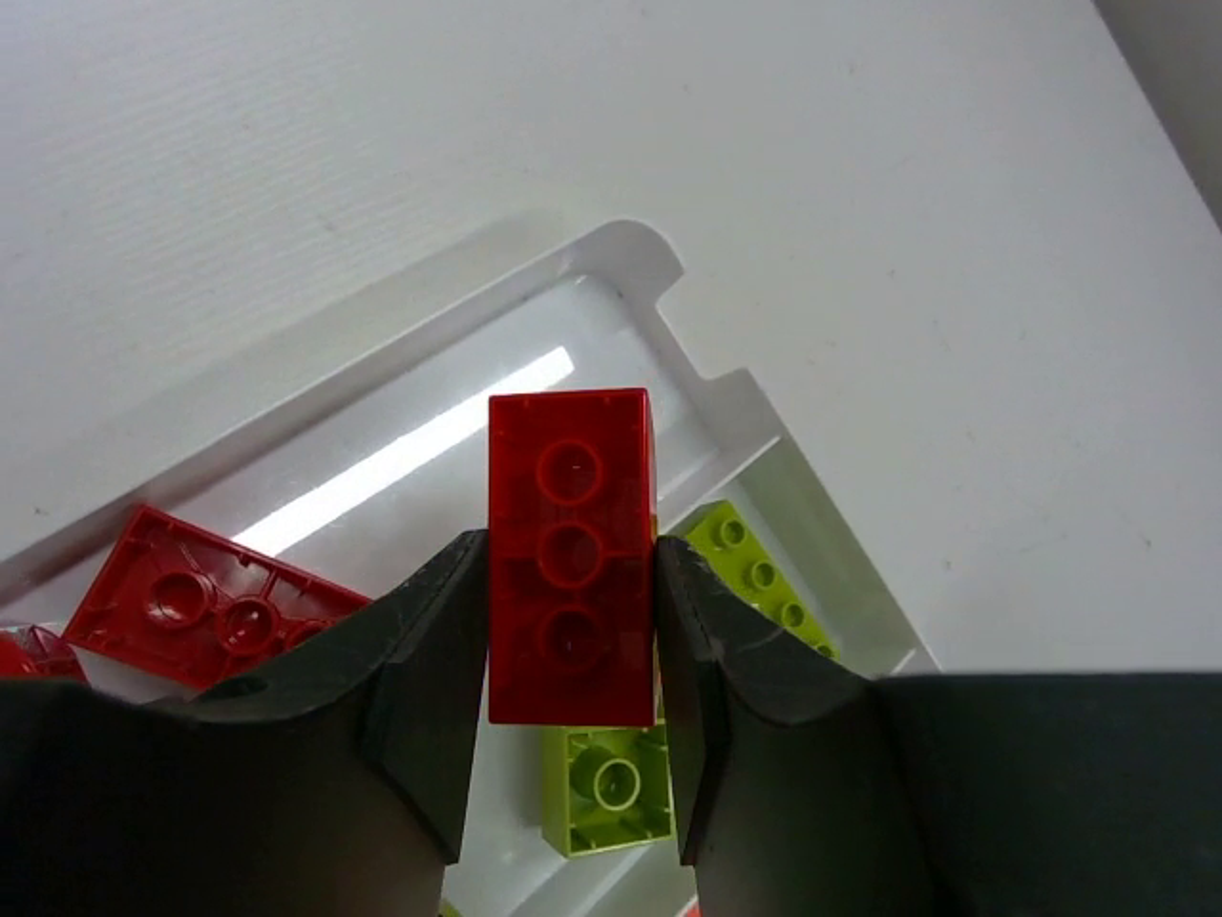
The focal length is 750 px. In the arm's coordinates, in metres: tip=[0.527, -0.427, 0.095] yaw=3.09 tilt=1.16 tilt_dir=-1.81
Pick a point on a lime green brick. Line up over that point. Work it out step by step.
Lime green brick: at (718, 533)
Spot straight below the gripper: (585, 550)
Gap right in the picture ≈ 0.059 m
Gap up in the picture ≈ 0.013 m
Picture right, in the arm's axes = (cos(yaw), sin(yaw)) = (cos(3.09), sin(3.09)) = (-0.999, 0.052)
Picture up, in the arm's axes = (-sin(yaw), cos(yaw)) = (-0.052, -0.999)
Move = gap right × picture right + gap up × picture up = 0.059 × (-0.999, 0.052) + 0.013 × (-0.052, -0.999) = (-0.060, -0.010) m
Goal = tip + move = (0.527, -0.427) + (-0.060, -0.010) = (0.467, -0.437) m
Distance to move = √((-0.060)² + (-0.010)²) = 0.061 m
Lined up already (within 0.02 m)? 0.061 ≥ 0.02, so no
